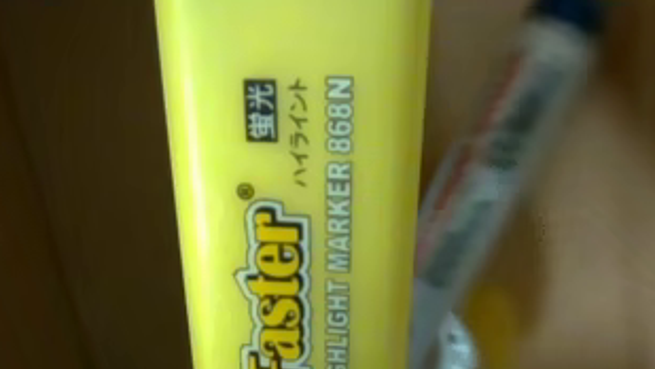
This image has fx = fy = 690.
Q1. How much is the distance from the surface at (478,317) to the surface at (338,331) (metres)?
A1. They're about 0.105m apart.

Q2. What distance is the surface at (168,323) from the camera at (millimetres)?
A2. I'd say 164mm.

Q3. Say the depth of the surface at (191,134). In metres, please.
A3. 0.065m, roughly.

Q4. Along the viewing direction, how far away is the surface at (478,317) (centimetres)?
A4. Somewhere near 16.8cm.

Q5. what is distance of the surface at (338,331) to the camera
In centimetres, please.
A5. Approximately 7.0cm.

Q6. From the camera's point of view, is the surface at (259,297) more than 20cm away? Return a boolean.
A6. False

